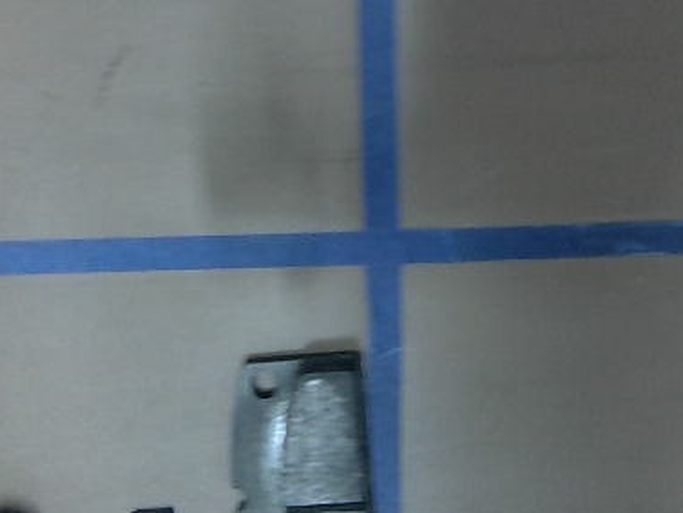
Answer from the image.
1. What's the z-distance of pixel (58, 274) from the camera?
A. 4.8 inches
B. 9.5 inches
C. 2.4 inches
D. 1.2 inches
B
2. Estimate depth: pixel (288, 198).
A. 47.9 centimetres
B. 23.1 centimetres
B
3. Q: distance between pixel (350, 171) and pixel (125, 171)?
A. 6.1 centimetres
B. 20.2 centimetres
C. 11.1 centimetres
A
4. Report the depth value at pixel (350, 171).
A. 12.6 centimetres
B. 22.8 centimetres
B
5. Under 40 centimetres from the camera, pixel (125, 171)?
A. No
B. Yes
B
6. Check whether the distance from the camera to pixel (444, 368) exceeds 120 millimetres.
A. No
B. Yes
B
